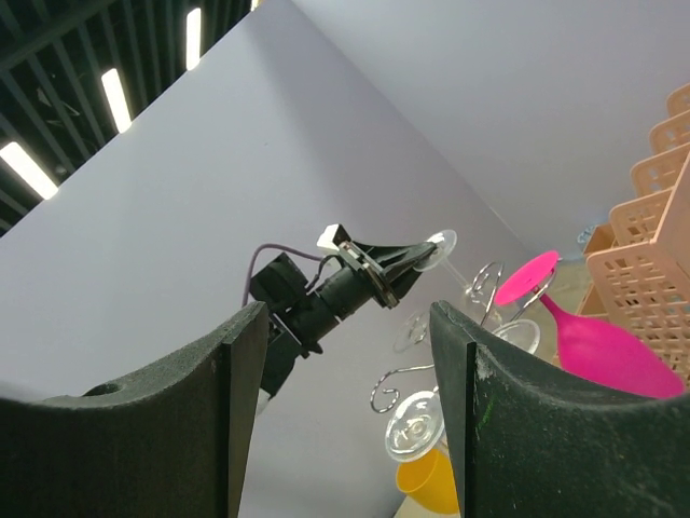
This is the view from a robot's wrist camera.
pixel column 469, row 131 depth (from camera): 91.3 cm
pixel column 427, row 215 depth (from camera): 100.8 cm
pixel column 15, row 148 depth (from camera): 237.9 cm
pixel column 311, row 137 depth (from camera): 93.3 cm
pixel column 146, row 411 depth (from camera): 6.2 cm
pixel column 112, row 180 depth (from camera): 80.5 cm
